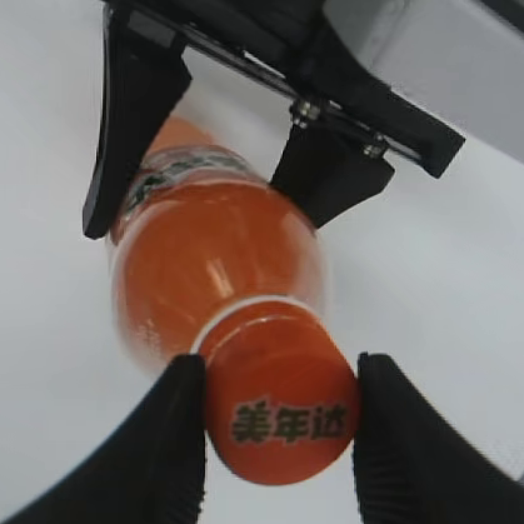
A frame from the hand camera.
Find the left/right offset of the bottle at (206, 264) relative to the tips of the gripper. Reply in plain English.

1.8 centimeters to the left or so.

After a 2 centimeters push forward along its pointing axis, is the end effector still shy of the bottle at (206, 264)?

yes

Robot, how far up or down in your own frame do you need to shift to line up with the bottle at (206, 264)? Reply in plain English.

Should be 1.6 centimeters up.

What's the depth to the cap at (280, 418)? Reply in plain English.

It's 11.0 centimeters away.

